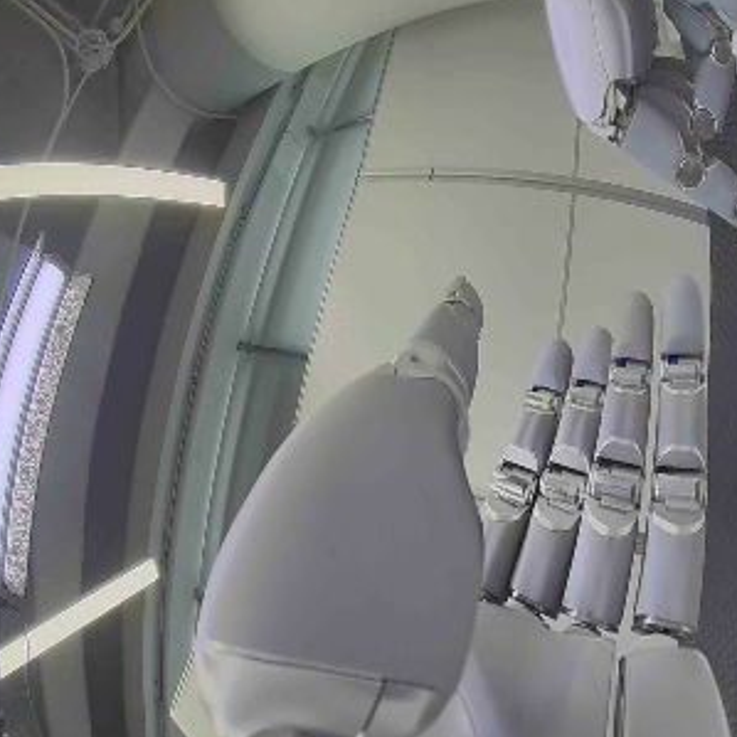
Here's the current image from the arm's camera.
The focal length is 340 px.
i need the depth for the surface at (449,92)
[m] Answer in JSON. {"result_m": 1.1}
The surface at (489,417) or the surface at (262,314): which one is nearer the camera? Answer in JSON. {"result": "surface at (489,417)"}
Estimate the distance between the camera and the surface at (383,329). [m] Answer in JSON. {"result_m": 1.1}
